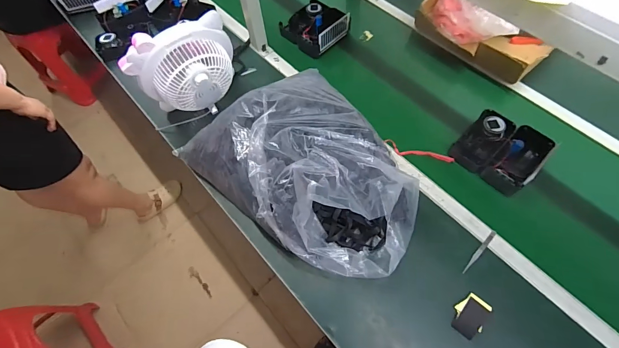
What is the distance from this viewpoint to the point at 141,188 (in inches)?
76.86

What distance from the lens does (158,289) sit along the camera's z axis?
147.9cm

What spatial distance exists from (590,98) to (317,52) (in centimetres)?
75.4

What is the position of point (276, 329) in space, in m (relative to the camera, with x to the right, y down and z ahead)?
(-0.141, 0.664, 1.379)

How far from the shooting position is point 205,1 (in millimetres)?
1166

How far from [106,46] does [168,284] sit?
3.353 feet

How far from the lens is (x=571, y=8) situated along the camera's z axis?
38.0cm

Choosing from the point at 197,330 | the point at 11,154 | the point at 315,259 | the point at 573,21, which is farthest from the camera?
the point at 197,330

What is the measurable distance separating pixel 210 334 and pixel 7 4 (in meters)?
1.684

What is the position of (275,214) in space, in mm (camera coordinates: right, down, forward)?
(-72, 85, 681)

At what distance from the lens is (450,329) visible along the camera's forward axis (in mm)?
675

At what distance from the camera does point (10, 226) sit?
1.535 m

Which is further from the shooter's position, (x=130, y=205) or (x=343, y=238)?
(x=130, y=205)

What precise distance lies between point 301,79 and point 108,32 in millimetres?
694

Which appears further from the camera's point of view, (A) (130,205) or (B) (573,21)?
(A) (130,205)

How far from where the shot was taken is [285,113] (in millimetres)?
744

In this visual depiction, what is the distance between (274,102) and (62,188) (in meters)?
0.971

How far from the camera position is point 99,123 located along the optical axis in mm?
1906

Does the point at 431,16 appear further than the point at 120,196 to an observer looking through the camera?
No

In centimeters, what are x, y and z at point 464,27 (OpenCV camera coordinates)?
(48.5, -45.8, 101.3)

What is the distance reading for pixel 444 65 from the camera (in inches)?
41.41

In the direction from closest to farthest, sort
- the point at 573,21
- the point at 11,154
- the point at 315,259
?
the point at 573,21 < the point at 315,259 < the point at 11,154

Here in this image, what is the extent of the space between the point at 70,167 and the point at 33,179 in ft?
0.366
